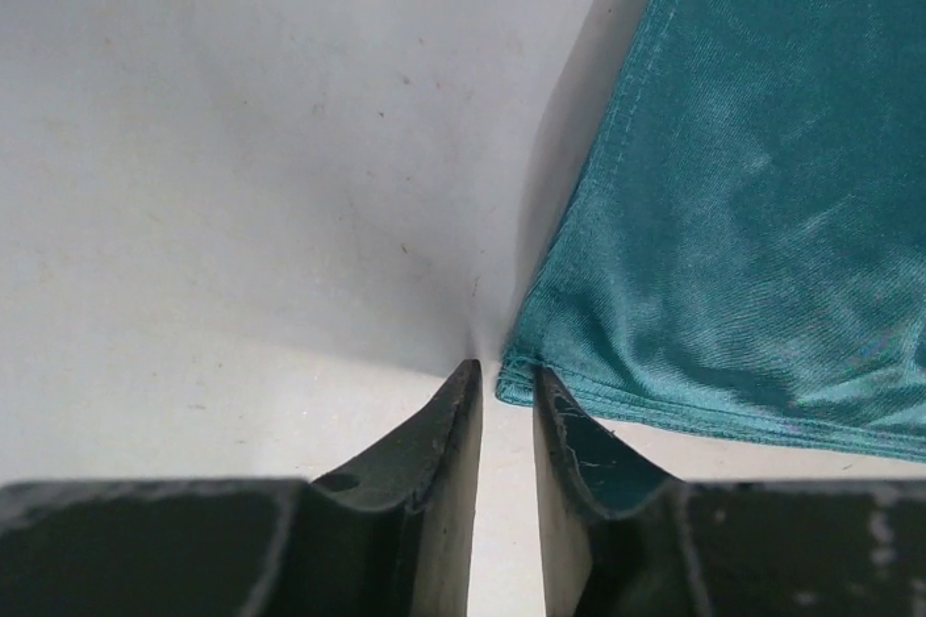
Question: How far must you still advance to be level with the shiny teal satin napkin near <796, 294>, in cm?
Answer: 2.0 centimeters

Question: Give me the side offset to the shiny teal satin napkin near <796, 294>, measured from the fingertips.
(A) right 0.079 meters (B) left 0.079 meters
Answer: A

